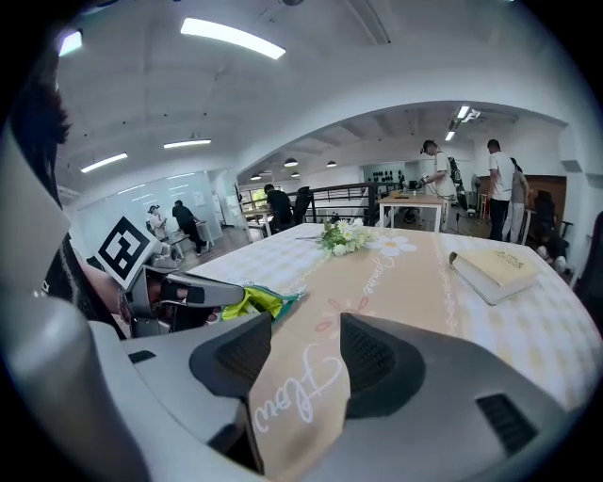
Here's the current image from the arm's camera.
**Question:** How far into the scene is the surface at column 325, row 128, counting from the camera?
1: 94.0 in
2: 21.0 in
3: 198.8 in
4: 44.5 in
**Answer:** 1: 94.0 in

**Question:** Tell me the distance from the camera to the surface at column 362, row 349.
1: 3.0 in
2: 1.8 in
3: 1.1 in
4: 4.8 in
**Answer:** 1: 3.0 in

**Question:** the depth at the surface at column 387, row 203?
1: 66.0 in
2: 33.0 in
**Answer:** 1: 66.0 in

**Question:** how far away is the surface at column 290, row 259 from the surface at column 196, row 289
1: 35.6 in
2: 21.6 in
3: 13.1 in
**Answer:** 3: 13.1 in

